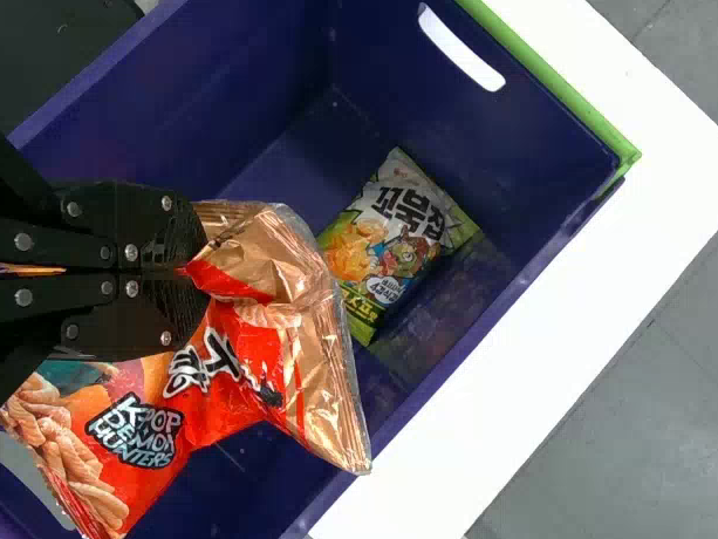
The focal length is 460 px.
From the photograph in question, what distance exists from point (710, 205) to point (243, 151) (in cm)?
40.5

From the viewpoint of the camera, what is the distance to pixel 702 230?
39.6cm

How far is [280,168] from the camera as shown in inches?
15.42

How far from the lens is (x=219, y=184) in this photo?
0.376 m

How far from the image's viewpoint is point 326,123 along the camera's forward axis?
1.300 ft

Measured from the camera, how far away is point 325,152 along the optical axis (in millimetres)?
393

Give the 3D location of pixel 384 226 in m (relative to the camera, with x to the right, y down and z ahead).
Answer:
(0.020, -0.033, 0.360)

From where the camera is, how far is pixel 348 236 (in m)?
0.362

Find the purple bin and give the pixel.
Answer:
(225, 83)

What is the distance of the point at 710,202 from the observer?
0.398m

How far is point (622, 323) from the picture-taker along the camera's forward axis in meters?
0.394

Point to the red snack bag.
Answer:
[250,375]

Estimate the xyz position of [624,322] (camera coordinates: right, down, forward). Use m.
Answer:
(0.230, 0.046, 0.394)
